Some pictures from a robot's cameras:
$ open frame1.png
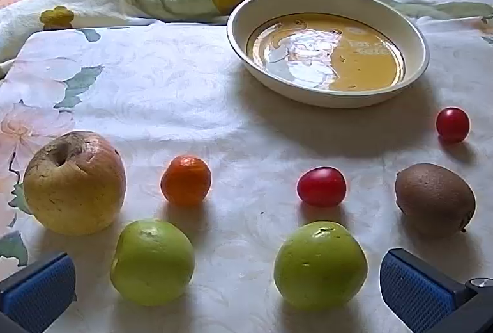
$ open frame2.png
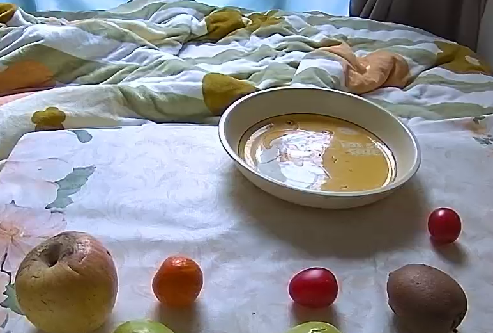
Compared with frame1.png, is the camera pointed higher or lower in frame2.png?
higher
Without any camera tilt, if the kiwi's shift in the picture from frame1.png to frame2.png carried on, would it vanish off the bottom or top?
bottom
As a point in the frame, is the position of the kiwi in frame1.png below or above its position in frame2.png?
above
